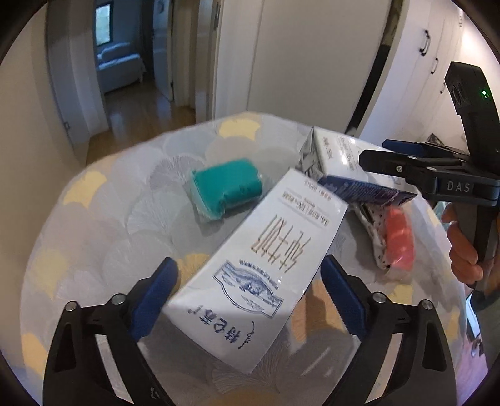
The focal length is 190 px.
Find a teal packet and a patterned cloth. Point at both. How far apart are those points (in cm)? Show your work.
Teal packet: at (228, 185), depth ≈ 14.3 cm
Patterned cloth: at (108, 231), depth ≈ 12.6 cm
Difference in the image plane ≈ 10.7 cm
Depth difference = 14.3 − 12.6 = 1.7 cm
Distance = √(difference in the image plane² + depth difference²) = √(10.7² + 1.7²) = 10.8 cm
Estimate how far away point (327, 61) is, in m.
0.439
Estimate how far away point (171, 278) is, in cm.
10.0
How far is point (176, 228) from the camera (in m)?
0.140
